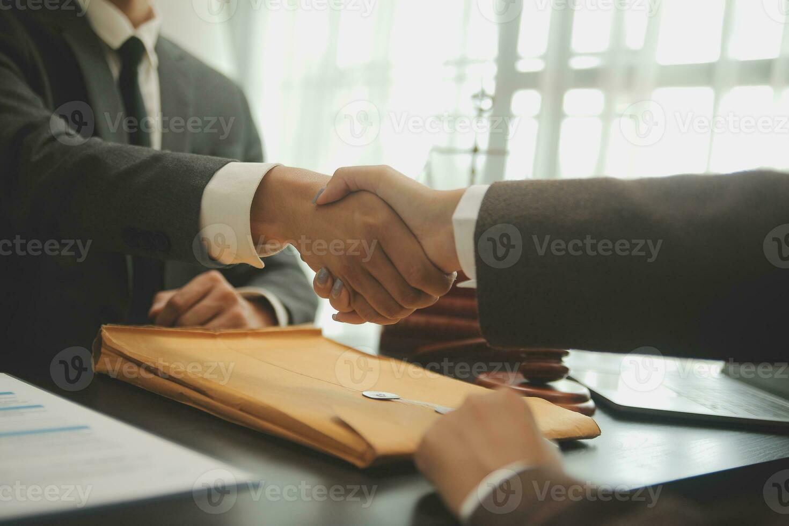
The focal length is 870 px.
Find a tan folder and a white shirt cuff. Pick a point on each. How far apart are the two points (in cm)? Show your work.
Tan folder: at (298, 388), depth ~ 52.5 cm
White shirt cuff: at (233, 214), depth ~ 66.0 cm
Difference across the image ~ 13.0 cm
Depth difference = 66.0 - 52.5 = 13.5 cm
Distance = sqrt(difference across the image**2 + depth difference**2) = sqrt(13.0**2 + 13.5**2) = 18.7 cm
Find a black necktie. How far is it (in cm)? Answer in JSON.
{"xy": [139, 138], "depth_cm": 96.6}
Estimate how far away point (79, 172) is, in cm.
71.1
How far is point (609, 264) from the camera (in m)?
0.506
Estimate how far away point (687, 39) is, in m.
1.375
